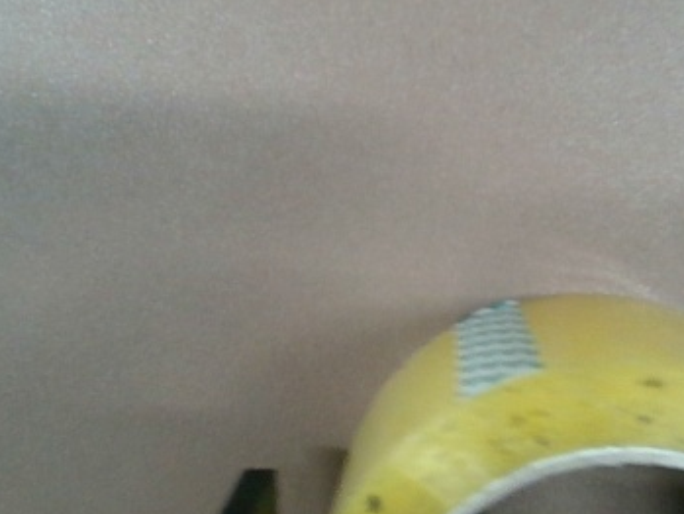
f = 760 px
The actual distance between the spot at pixel (251, 65) and the spot at pixel (496, 473) is close to ten centimetres.
When the spot at pixel (89, 310) and the yellow tape at (634, 387) are compared by camera distance, the farther is the spot at pixel (89, 310).
The spot at pixel (16, 228) and the spot at pixel (155, 234) sit about three centimetres from each other.
The spot at pixel (95, 71) has a depth from the camera of sixteen centimetres.
Looking at the spot at pixel (496, 473) and the spot at pixel (251, 65), the camera sits closer to the spot at pixel (496, 473).
The estimated distance from the spot at pixel (48, 267) to the yellow tape at (634, 387) is thirteen centimetres.
The vector from the spot at pixel (89, 310) to the spot at pixel (95, 71) has a length of five centimetres.
From the lens, the spot at pixel (155, 234) is about seventeen centimetres away.
